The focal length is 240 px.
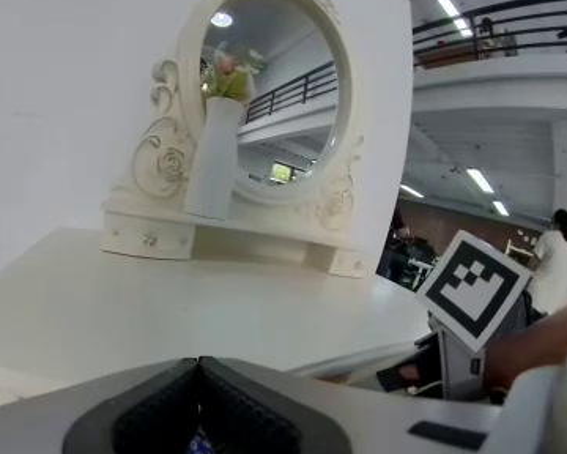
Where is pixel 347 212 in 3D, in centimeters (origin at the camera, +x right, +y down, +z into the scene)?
(20.4, -4.8, 79.6)

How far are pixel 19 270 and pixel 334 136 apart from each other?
82.5 centimetres

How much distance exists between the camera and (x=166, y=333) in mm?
201

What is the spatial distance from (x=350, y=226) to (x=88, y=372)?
80.0 centimetres

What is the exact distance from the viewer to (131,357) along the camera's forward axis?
0.494 ft

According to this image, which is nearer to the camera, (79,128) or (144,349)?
(144,349)

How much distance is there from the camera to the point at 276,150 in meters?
0.669

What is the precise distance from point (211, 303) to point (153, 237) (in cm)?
17.8

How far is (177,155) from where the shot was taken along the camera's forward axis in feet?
1.545

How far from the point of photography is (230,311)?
0.296 meters

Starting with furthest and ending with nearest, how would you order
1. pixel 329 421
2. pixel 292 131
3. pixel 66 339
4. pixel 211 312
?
pixel 292 131
pixel 211 312
pixel 66 339
pixel 329 421

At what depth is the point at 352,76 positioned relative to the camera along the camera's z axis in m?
0.711

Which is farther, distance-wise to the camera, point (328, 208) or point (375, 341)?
point (328, 208)

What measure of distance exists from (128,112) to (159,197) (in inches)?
8.28

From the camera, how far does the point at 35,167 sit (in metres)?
0.325

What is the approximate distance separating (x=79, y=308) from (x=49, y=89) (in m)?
0.510

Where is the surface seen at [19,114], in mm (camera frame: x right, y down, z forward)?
(-537, -277, 283)

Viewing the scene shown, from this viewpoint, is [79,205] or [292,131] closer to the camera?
[79,205]

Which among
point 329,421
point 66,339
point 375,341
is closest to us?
point 329,421

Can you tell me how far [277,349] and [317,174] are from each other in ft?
1.818

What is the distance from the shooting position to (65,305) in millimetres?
168

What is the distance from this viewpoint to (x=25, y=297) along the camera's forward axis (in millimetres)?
145

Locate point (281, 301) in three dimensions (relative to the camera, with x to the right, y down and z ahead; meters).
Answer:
(0.000, 0.120, 0.381)
